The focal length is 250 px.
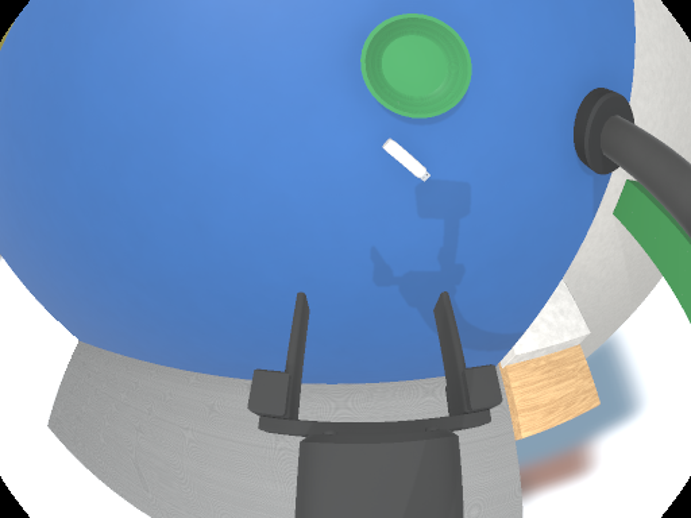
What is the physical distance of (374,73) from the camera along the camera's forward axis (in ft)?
0.454

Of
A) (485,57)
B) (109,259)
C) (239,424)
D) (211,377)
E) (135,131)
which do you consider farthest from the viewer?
(211,377)

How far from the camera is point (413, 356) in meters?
0.447

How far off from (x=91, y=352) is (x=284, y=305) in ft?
3.746

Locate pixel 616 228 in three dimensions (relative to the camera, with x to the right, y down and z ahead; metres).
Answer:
(2.148, -0.241, 1.178)

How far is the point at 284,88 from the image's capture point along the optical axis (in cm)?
15.3

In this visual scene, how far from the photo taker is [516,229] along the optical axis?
0.770ft

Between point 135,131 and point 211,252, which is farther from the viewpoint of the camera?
point 211,252

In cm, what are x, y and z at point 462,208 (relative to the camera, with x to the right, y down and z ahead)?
(11.1, -4.8, 22.1)

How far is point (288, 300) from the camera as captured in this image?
0.327 m

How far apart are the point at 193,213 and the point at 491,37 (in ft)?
1.027

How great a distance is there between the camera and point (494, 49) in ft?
0.388

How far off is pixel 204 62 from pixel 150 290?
1.177 ft

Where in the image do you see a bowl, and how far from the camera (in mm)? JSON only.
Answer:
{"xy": [416, 65], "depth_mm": 135}

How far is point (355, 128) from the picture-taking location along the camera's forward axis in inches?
6.92

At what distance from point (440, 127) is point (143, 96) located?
25.6 centimetres

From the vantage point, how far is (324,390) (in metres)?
0.557

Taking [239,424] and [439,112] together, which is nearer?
[439,112]

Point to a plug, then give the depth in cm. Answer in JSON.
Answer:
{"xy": [406, 159], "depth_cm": 18.4}
